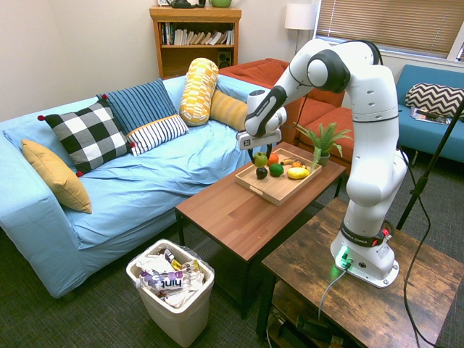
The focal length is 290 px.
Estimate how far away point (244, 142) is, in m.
1.268
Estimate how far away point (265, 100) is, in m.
0.990
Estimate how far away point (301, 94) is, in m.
0.945
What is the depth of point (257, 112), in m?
1.040
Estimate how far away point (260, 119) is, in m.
1.042
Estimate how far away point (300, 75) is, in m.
0.886
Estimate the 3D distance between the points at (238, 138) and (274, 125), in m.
0.207
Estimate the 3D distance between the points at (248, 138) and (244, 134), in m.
0.026
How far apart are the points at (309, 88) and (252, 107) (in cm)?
28.8
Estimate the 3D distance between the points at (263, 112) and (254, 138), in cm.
26.4
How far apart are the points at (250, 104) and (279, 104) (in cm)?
21.9
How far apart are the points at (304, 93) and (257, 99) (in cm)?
24.0
